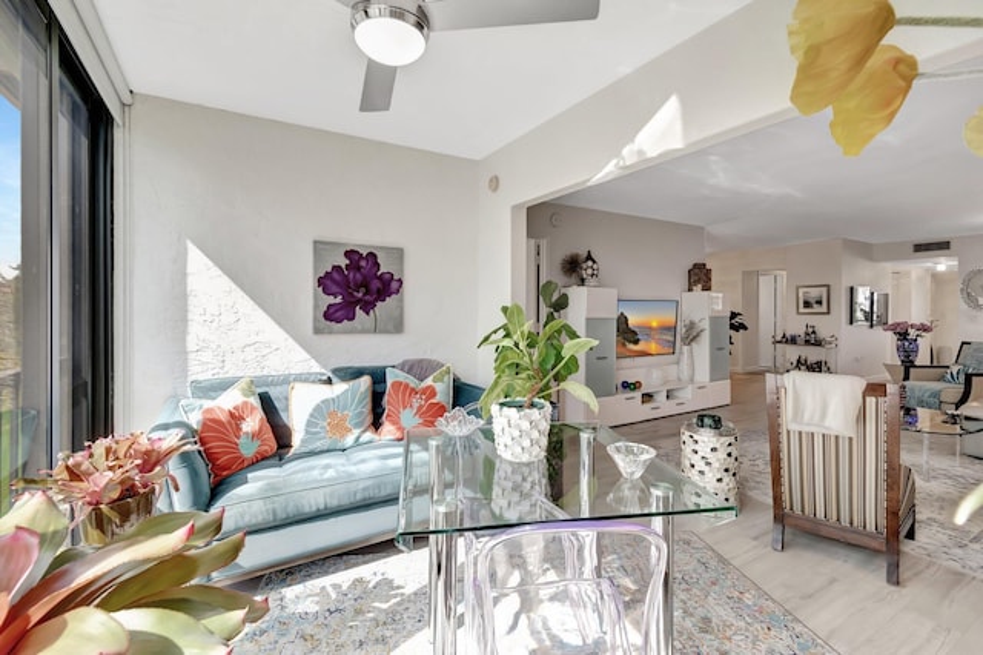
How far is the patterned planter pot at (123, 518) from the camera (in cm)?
91.7
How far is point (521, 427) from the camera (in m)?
1.653
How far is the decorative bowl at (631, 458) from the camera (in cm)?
147.5
